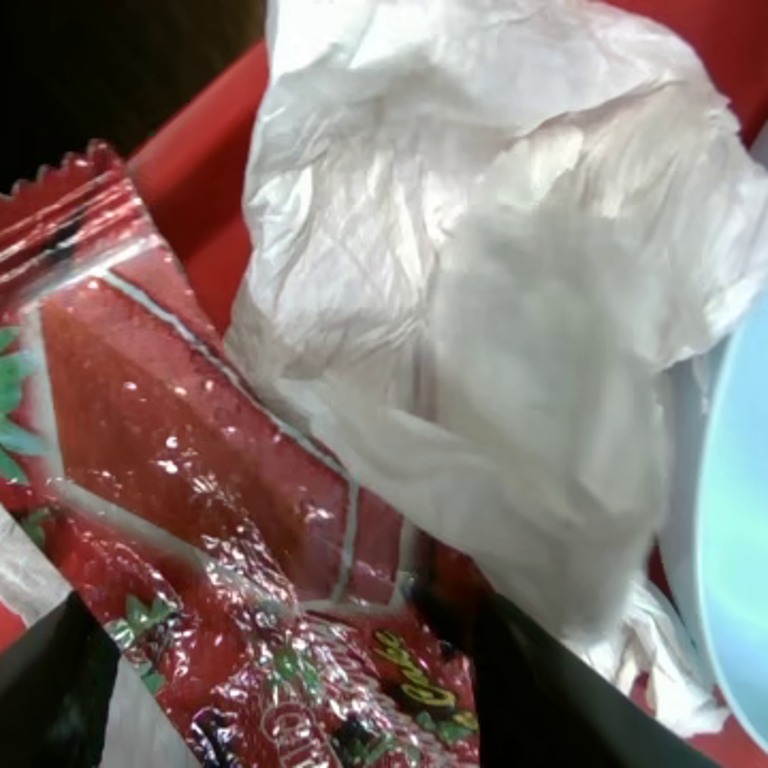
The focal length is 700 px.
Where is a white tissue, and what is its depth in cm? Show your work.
Location: (521, 220)
Endpoints: (248, 173), (676, 360)
Size in the image = √((676 - 248)² + (360 - 173)²) = 467 px
Actual size ≈ 5.7 cm
Distance = focal length × actual size / size in the image = 700 × 5.7 / 467 = 8.5 cm
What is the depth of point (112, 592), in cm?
8.3
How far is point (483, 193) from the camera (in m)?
0.086
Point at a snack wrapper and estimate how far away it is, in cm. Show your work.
Location: (246, 568)
Endpoints: (79, 590), (287, 423)
Size in the image = √((287 - 79)² + (590 - 423)²) = 267 px
Actual size ≈ 3.2 cm
Distance = focal length × actual size / size in the image = 700 × 3.2 / 267 = 8.4 cm
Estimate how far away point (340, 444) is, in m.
0.085
